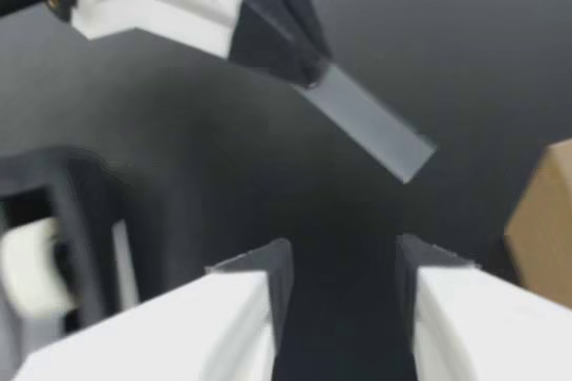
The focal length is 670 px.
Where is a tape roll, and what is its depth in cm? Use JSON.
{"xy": [36, 288], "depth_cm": 33.7}
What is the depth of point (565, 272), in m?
0.292
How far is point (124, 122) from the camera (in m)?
0.415
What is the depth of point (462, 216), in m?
0.385
